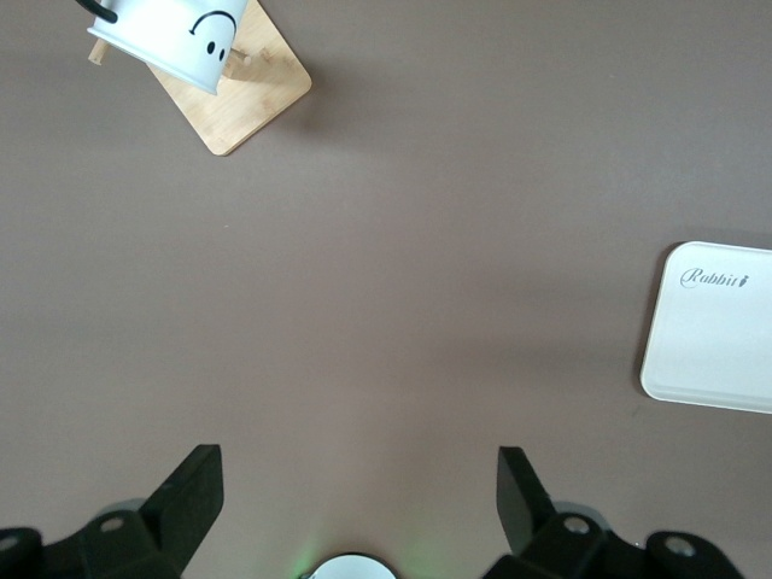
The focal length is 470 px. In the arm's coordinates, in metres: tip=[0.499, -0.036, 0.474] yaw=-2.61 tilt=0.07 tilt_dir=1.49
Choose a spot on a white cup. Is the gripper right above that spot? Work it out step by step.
White cup: pixel (183, 36)
Where the gripper would land: (395, 290)
Error right in the image ≈ -0.140 m
Error up in the image ≈ 0.223 m
Image right, in the arm's axes = (cos(yaw), sin(yaw)) = (cos(-2.61), sin(-2.61)) = (-0.862, -0.507)
Image up, in the arm's axes = (-sin(yaw), cos(yaw)) = (0.507, -0.862)
Move = error right × image right + error up × image up = -0.140 × (-0.862, -0.507) + 0.223 × (0.507, -0.862) = (0.234, -0.121) m
Target = tip + move = (0.499, -0.036) + (0.234, -0.121) = (0.733, -0.157) m
Distance to move = √(0.234² + (-0.121)²) = 0.263 m
Lined up (within 0.02 m)? 0.263 ≥ 0.02, so no
